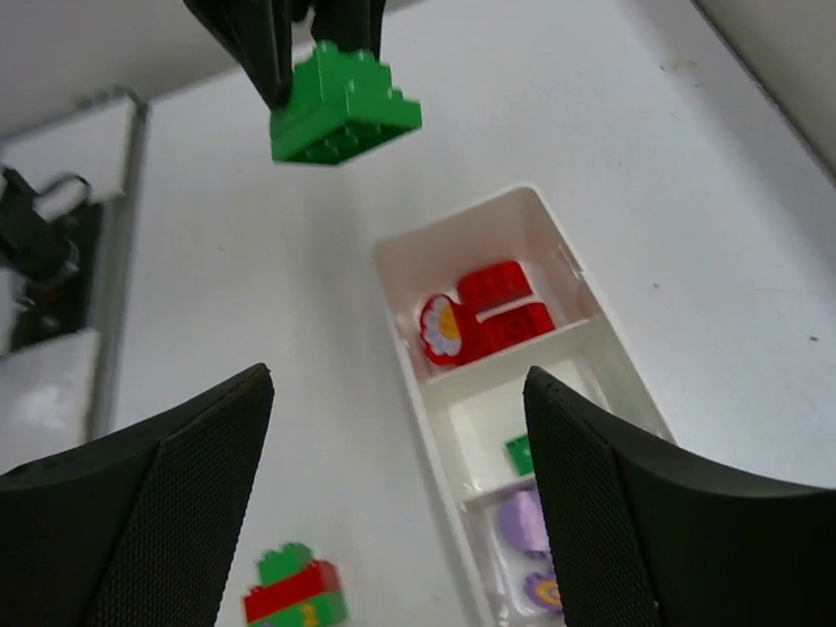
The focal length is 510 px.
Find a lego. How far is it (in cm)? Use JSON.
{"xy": [346, 110], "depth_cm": 16.9}
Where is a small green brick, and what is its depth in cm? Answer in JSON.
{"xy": [282, 562], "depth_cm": 37.8}
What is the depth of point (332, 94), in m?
0.175
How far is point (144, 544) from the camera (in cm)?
8.1
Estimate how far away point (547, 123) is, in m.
0.538
